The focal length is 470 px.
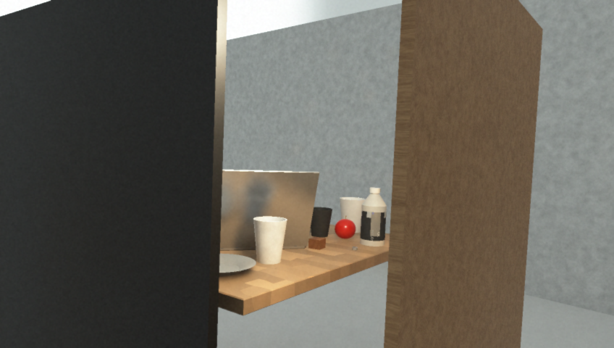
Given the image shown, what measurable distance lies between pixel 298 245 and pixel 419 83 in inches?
26.96

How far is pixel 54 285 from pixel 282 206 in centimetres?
53.3

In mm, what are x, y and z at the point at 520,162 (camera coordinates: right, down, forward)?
(511, -29, 1120)

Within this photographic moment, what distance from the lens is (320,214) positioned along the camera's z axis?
53.77 inches

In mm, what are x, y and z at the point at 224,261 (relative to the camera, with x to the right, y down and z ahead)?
(-181, 192, 1027)

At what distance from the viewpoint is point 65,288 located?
3.260ft

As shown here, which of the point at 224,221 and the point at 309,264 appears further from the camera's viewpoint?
the point at 224,221

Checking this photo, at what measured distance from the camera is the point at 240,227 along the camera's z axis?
1141 millimetres

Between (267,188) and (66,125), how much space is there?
0.453m

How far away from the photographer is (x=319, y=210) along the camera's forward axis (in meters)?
1.364

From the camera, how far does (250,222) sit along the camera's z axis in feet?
3.748

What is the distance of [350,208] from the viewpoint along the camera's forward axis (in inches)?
57.58

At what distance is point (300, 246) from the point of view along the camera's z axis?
1213 mm

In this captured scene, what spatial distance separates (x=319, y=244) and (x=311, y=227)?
0.594ft

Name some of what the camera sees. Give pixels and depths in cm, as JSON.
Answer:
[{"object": "bottle", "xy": [373, 220], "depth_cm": 128.0}, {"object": "cup", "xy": [269, 238], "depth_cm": 103.4}]

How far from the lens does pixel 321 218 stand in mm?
1368

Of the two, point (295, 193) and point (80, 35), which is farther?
point (295, 193)

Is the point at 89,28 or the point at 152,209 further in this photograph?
the point at 89,28
